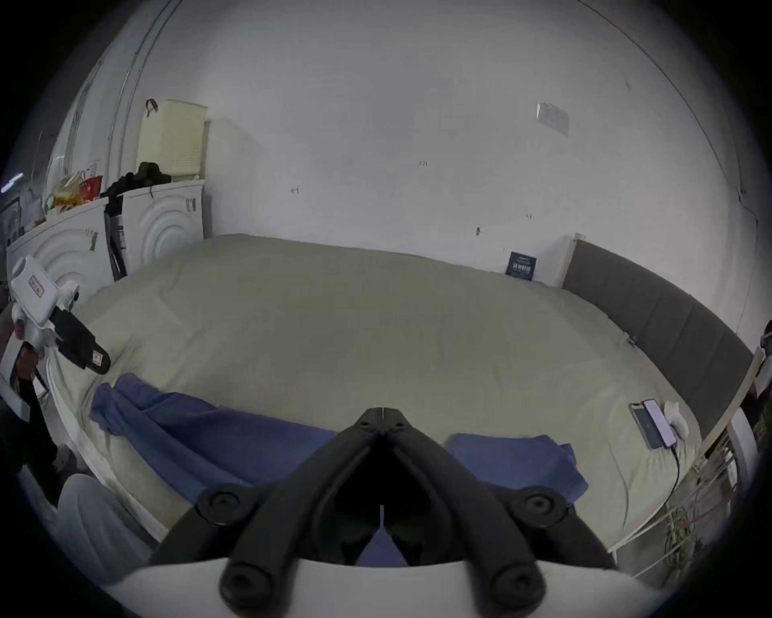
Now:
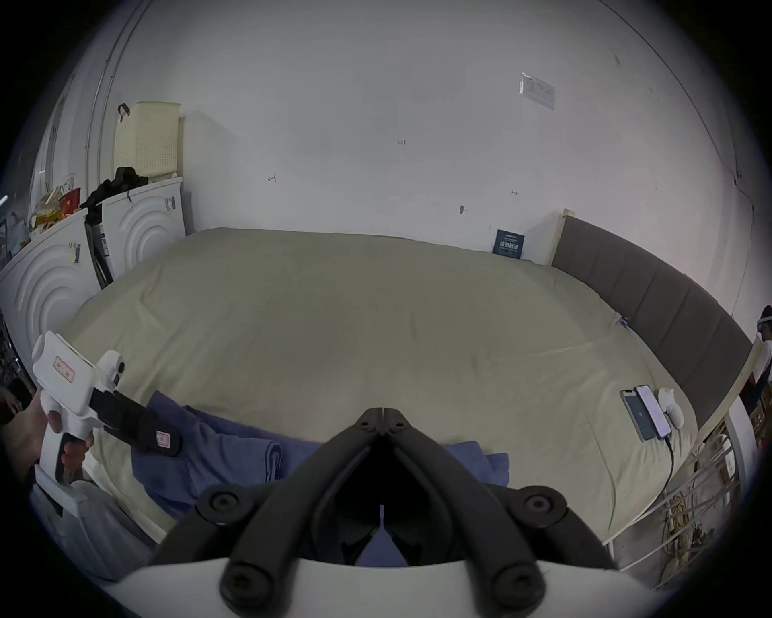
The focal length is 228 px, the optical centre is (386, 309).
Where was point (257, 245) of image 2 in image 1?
[278, 253]
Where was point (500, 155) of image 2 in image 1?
[515, 179]
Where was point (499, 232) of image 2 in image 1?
[513, 254]
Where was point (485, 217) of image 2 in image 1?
[498, 239]
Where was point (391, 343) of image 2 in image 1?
[417, 353]
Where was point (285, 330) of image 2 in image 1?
[313, 335]
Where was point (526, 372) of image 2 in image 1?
[541, 385]
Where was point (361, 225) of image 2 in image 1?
[379, 241]
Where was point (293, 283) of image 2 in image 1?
[318, 292]
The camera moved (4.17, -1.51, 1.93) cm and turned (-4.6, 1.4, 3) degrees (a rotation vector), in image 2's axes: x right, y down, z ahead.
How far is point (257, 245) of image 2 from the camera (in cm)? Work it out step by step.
Same point in image 1: (278, 253)
Lens distortion: too large to triangulate
Depth by eye ≈ 78.9 cm
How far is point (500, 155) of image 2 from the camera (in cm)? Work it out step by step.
Same point in image 1: (515, 179)
Lens distortion: too large to triangulate
Depth by eye ≈ 86.6 cm
